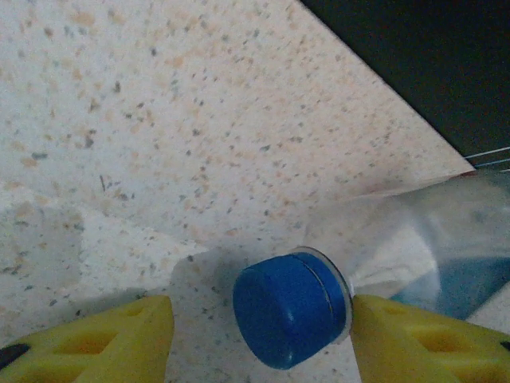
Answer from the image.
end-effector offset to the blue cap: right: 0.8 cm / up: 0.8 cm / back: 0.7 cm
